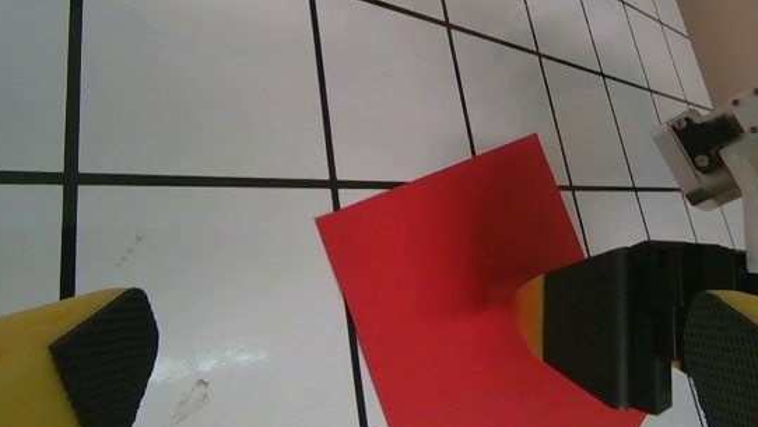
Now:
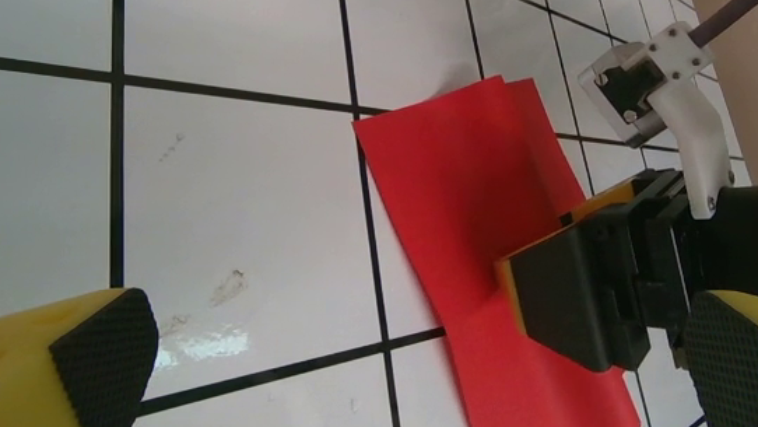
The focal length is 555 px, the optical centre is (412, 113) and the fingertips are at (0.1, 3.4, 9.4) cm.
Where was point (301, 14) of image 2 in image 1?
[275, 86]
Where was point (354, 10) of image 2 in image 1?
[333, 76]
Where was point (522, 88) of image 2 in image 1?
[524, 147]
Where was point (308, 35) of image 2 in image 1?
[282, 109]
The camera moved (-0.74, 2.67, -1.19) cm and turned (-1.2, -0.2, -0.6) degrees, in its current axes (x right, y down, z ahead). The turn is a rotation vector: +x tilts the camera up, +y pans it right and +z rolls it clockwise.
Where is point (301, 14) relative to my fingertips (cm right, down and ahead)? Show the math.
In image 1: (275, 86)
Lens distortion: small
Without the rotation = (275, 86) rotated by (1.2, 0.2, 0.6) degrees = (277, 73)
Disparity in y = 73 − 14 = 59 px
Pixels from centre = 73 − 113 = -40 px
Depth = (focal length × move down − pixels from centre × move ahead) / disparity = (555 × 2.67 − (-40) × (-1.19)) / 59 = (1481.85 − 47.6) / 59 = 1434.25 / 59 = 24.3 cm
Right of the camera = (x − centre x) × depth / focal length = (301 − 412) × 24.3 / 555 = -4.9 cm
Down from the camera = (y − centre y) × depth / focal length = (14 − 113) × 24.3 / 555 = -4.3 cm
From the fingertips = (right, down, depth) − fingertips = (-4.9, -4.3, 24.3) − (0.1, 3.4, 9.4) = (-5.0, -7.7, 14.9) cm
Would closing now pinch that exact spot? no
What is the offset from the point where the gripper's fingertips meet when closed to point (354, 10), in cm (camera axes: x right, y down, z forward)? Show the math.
In image 1: (333, 76)
Lens distortion: small
Without the rotation = (333, 76) rotated by (1.2, 0.2, 0.6) degrees = (335, 64)
Disparity in y = 64 − 10 = 54 px
Pixels from centre = 64 − 113 = -49 px
Depth = (focal length × move down − pixels from centre × move ahead) / disparity = (555 × 2.67 − (-49) × (-1.19)) / 54 = (1481.85 − 58.31) / 54 = 1423.54 / 54 = 26.4 cm
Right of the camera = (x − centre x) × depth / focal length = (354 − 412) × 26.4 / 555 = -2.8 cm
Down from the camera = (y − centre y) × depth / focal length = (10 − 113) × 26.4 / 555 = -4.9 cm
From the fingertips = (right, down, depth) − fingertips = (-2.8, -4.9, 26.4) − (0.1, 3.4, 9.4) = (-2.9, -8.3, 17.0) cm
Would closing now pinch that exact spot? no
